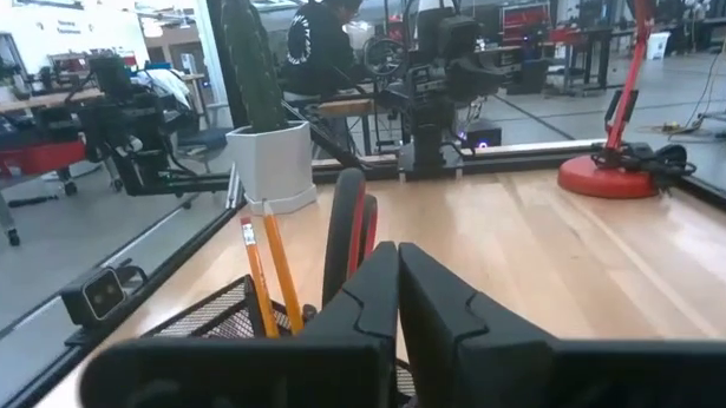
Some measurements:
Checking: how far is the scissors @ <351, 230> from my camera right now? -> approximately 15.7 centimetres
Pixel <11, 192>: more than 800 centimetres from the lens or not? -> no
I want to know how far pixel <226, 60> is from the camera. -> approximately 67.7 centimetres
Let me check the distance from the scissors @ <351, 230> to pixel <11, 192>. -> approximately 552.3 centimetres
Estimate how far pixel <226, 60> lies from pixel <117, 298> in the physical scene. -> approximately 44.4 centimetres
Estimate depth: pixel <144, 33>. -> approximately 453.9 centimetres
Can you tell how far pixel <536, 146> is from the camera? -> approximately 81.2 centimetres
